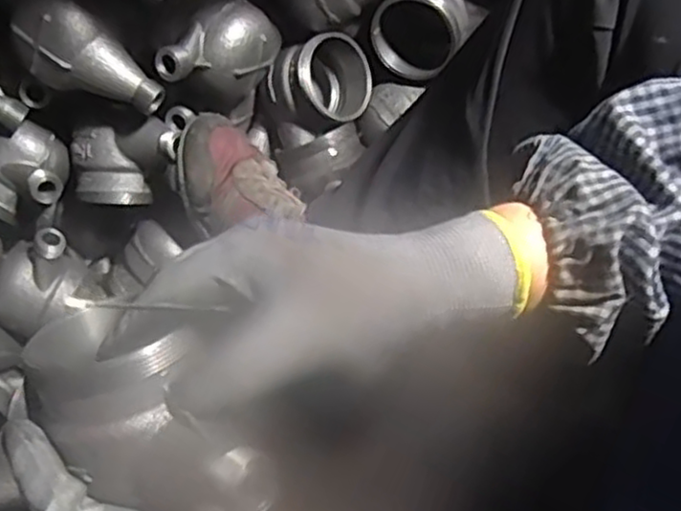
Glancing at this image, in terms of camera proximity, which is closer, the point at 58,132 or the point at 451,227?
the point at 451,227

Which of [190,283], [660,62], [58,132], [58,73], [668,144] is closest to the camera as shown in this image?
[190,283]

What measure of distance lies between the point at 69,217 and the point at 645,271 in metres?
0.524

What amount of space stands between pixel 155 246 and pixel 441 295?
37.5 cm

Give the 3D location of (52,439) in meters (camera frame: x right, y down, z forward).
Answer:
(-0.122, 0.078, 0.300)

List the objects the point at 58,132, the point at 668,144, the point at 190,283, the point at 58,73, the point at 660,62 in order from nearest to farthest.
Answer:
the point at 190,283 < the point at 668,144 < the point at 660,62 < the point at 58,73 < the point at 58,132

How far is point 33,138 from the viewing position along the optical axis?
59.7 cm

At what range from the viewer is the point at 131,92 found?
1.831 feet

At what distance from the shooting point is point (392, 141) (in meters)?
0.524

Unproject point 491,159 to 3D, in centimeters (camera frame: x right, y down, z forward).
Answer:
(9.3, -5.9, 46.4)

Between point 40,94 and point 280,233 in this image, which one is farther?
point 40,94

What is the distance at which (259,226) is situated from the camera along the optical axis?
297 mm

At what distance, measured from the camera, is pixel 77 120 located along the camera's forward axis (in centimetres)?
60.1

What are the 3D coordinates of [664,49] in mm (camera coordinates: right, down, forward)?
(163, -104, 385)

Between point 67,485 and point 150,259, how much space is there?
339 millimetres

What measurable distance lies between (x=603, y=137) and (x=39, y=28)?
0.410 meters

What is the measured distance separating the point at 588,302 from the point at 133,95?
390mm

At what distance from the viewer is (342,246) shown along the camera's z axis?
29.2 centimetres

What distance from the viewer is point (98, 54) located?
0.546m

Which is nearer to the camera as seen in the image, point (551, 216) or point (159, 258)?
point (551, 216)

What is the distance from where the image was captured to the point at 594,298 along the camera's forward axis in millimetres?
308

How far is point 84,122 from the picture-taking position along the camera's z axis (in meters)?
0.602

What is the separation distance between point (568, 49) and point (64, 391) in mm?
310
